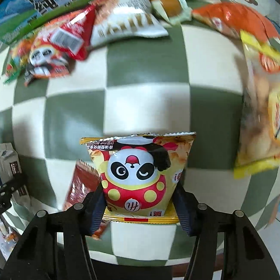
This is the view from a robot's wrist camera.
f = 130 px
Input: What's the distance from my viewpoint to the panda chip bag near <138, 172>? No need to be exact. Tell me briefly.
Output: Estimated at 0.08 m.
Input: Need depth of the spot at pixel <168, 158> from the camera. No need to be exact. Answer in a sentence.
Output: The camera is 0.08 m from the spot at pixel <168, 158>.
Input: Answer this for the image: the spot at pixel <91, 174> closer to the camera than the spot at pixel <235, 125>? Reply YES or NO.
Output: NO.
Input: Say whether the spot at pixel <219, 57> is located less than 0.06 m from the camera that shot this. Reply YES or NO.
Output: NO.
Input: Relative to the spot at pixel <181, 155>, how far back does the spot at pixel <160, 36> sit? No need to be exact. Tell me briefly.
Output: Roughly 0.02 m farther from the camera.
